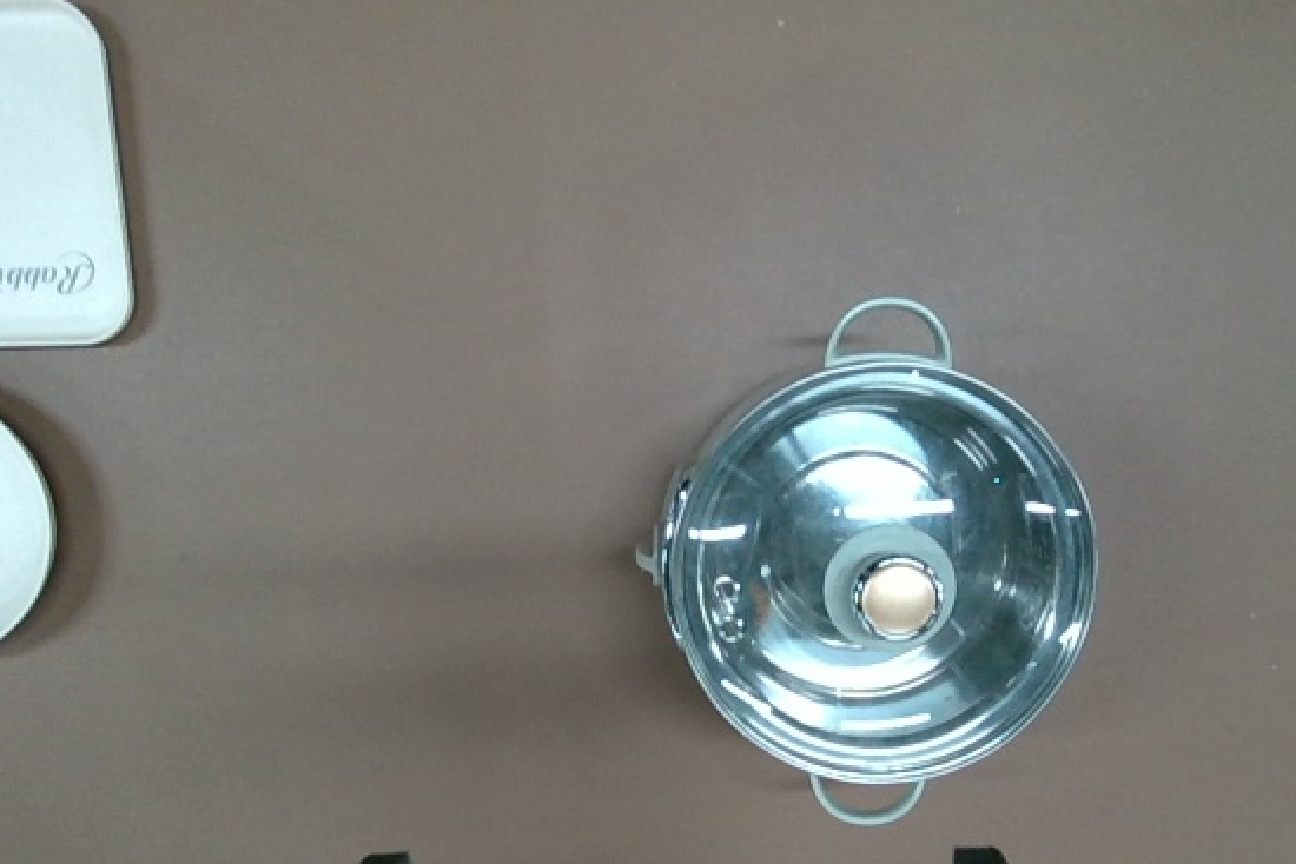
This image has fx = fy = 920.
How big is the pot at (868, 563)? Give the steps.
Physical size ≈ 24.0 cm
Edges: (719, 712), (1040, 427)
Size in the image = √((1040 − 719)² + (712 − 427)²) = 429 px
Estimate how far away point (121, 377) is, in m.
0.624
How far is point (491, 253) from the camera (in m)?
0.615
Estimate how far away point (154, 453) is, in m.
0.631
